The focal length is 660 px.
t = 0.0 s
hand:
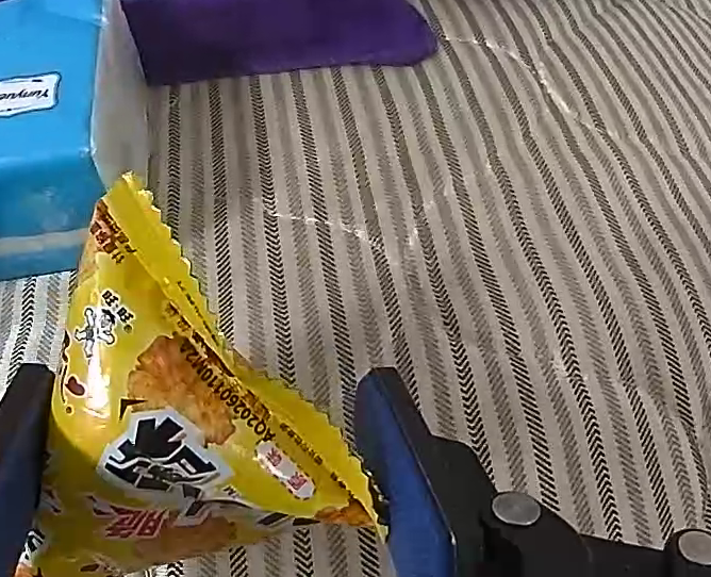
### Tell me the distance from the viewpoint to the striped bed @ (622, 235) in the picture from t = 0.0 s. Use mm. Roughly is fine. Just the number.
204

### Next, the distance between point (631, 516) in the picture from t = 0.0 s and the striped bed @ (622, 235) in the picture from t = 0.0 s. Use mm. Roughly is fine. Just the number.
90

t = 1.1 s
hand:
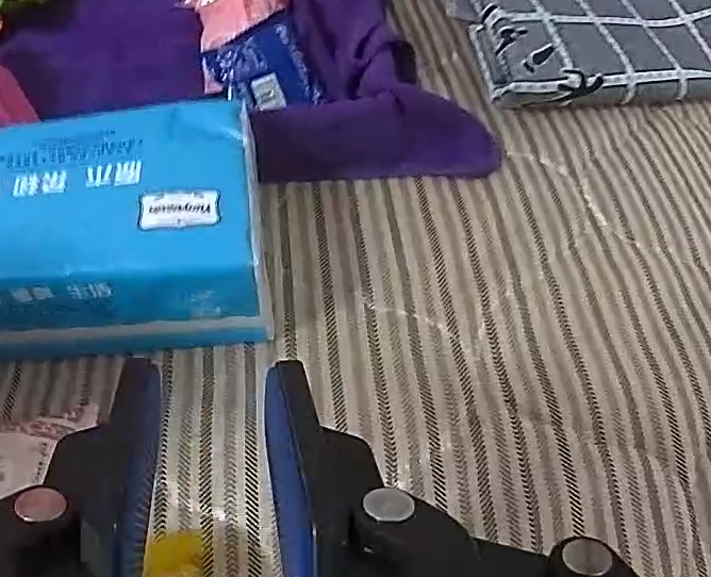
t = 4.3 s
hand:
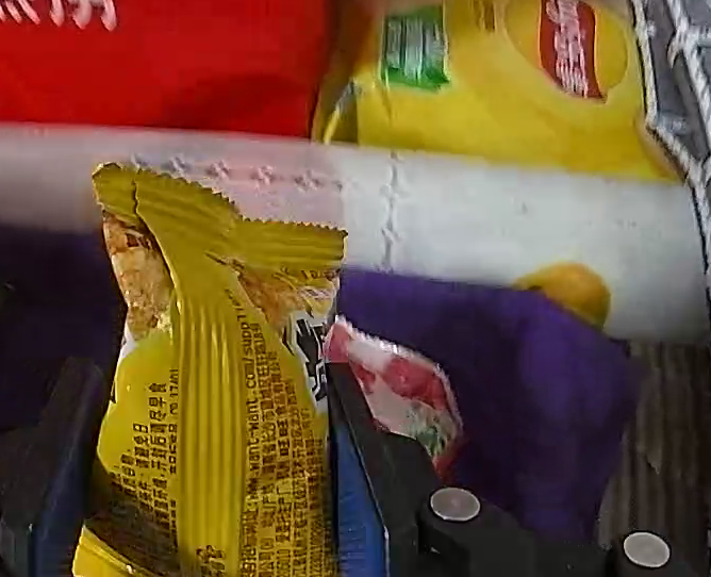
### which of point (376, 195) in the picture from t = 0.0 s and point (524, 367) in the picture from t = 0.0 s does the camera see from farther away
point (376, 195) in the picture from t = 0.0 s

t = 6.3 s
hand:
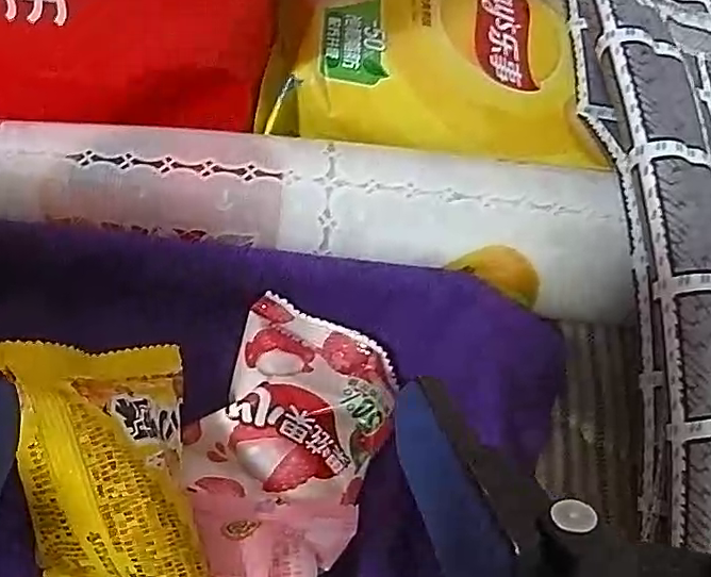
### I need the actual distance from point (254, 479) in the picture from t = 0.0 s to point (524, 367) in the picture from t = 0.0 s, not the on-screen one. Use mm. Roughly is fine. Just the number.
107

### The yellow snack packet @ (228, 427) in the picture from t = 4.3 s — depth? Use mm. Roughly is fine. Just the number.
93

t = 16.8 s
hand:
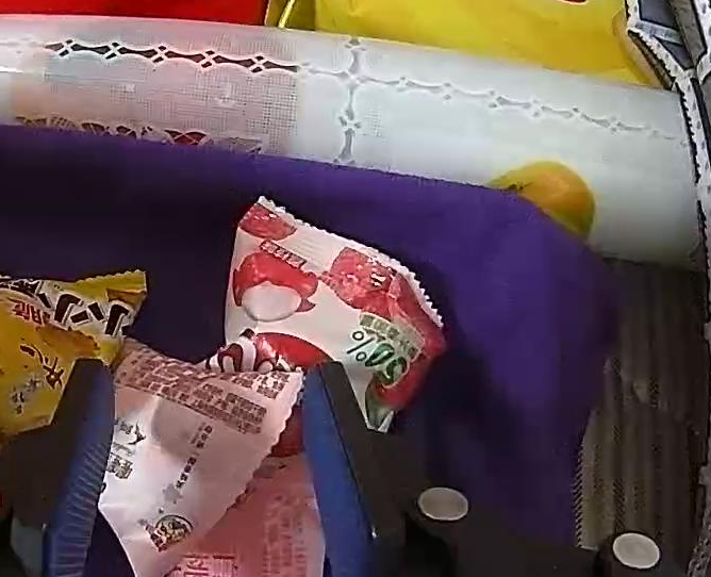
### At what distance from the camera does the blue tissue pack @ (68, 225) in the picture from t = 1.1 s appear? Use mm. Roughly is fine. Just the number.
206

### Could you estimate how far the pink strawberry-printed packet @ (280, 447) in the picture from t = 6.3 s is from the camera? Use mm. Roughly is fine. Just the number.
195

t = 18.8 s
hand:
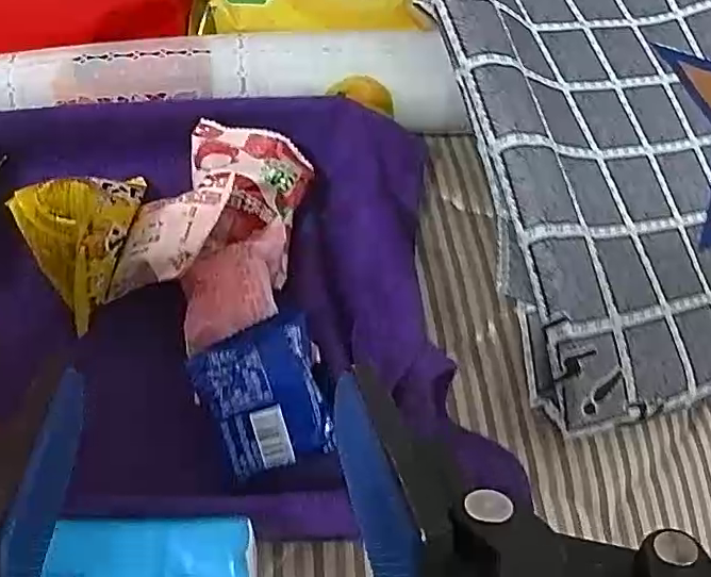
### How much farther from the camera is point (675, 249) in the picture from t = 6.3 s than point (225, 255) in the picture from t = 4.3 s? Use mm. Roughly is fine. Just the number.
88

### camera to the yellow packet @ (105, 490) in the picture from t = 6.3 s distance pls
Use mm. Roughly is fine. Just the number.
147

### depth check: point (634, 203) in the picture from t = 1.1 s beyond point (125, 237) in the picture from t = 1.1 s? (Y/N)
Y.

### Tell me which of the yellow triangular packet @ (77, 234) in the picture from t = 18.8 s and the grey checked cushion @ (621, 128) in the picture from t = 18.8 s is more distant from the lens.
grey checked cushion

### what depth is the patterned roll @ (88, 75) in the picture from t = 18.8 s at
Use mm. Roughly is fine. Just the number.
300

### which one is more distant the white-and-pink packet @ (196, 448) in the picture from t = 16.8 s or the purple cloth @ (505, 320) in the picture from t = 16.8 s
purple cloth

